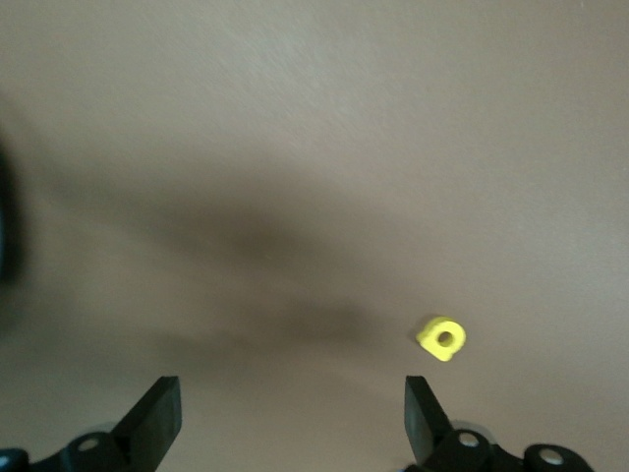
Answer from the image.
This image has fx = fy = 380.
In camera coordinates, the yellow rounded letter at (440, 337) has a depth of 241 mm.
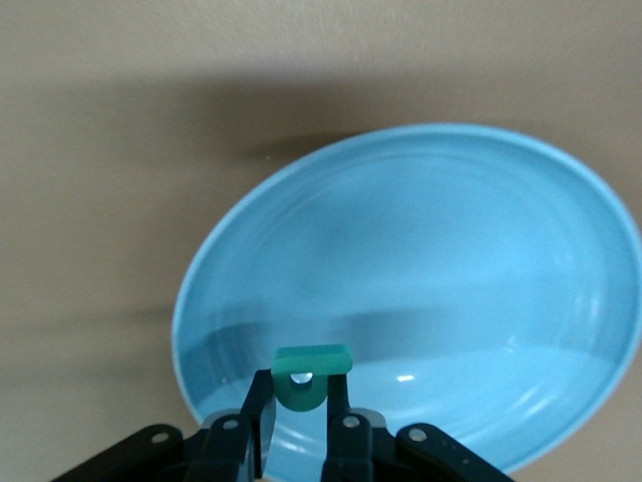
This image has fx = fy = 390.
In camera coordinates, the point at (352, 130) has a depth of 144 mm.
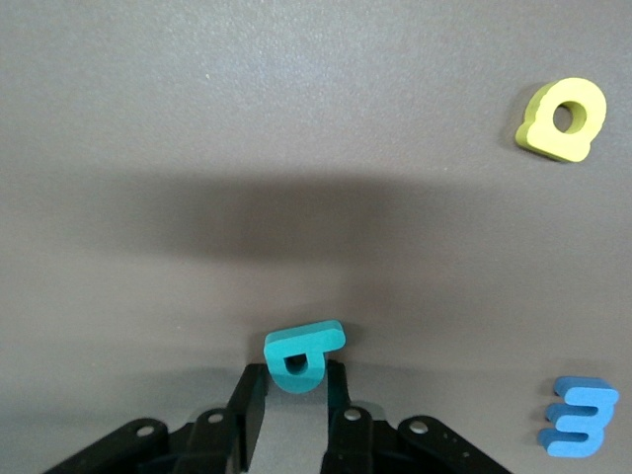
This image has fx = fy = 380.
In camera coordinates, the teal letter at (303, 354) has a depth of 151 mm.
